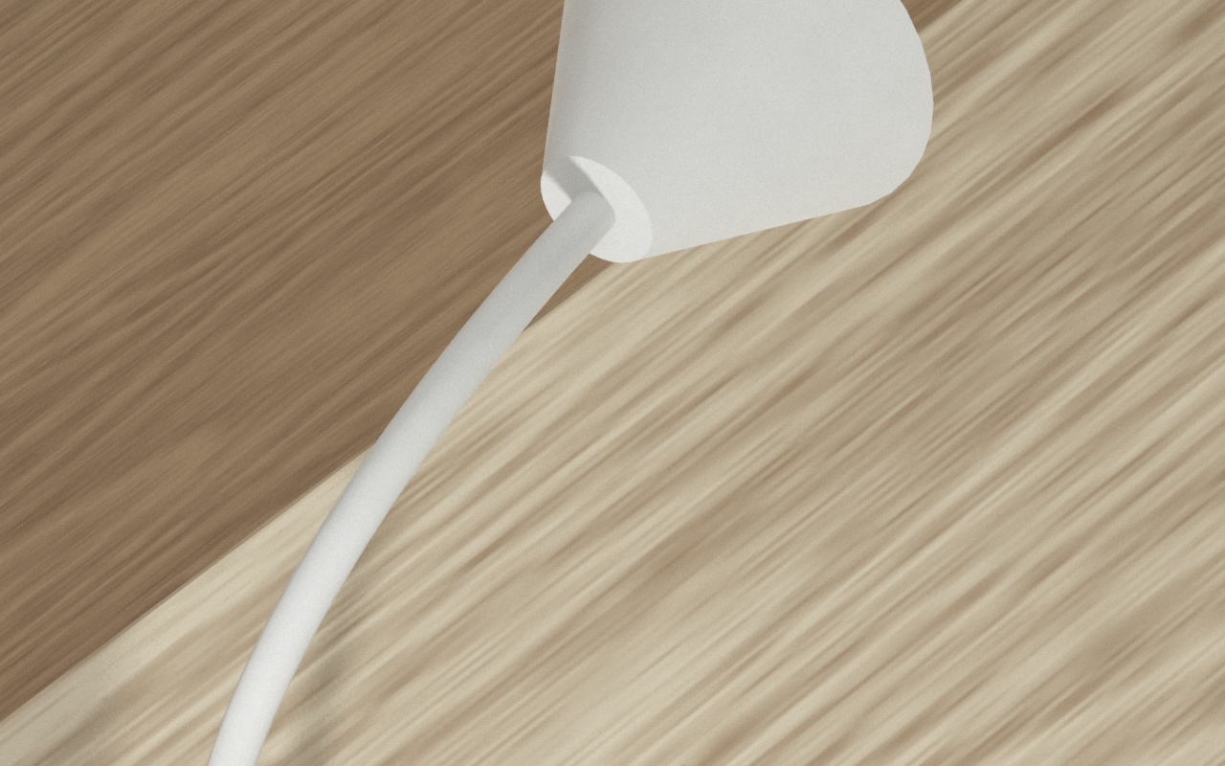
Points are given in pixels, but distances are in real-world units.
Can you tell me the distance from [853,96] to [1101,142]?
43.2 centimetres

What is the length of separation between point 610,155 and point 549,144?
0.088 feet

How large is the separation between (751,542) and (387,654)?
0.158 m

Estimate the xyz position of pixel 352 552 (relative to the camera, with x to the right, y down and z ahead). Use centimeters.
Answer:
(-7.5, 4.9, 94.1)

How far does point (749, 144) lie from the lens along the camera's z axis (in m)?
0.981

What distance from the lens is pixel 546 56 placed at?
2.172 m

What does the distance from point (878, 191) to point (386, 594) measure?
38.7 centimetres

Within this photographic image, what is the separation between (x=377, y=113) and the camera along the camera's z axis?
2.161m

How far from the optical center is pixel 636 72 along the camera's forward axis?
38.50 inches

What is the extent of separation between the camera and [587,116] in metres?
0.980

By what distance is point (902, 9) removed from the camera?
0.990 metres

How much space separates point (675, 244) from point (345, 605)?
400 mm

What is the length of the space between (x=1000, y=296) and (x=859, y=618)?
0.152 m

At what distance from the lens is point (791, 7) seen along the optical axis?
3.216ft

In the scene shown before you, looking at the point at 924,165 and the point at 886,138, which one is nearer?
the point at 886,138

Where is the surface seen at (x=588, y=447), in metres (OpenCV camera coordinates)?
(-0.010, 0.027, 1.364)

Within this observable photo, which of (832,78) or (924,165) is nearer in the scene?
(832,78)

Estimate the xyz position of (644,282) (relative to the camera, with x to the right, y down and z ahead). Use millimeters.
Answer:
(14, -42, 1384)

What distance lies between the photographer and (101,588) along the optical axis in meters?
2.073

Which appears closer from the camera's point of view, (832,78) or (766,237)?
(832,78)

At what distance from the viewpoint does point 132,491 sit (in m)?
2.091
